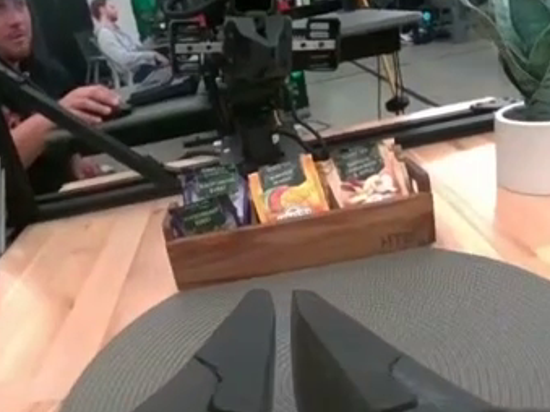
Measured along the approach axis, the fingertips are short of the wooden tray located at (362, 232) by 0.348 meters.
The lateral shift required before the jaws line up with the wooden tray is 0.105 meters right.
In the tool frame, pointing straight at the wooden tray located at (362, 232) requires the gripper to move down.
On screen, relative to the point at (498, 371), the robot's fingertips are higher.
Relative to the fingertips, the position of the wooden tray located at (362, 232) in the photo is higher.
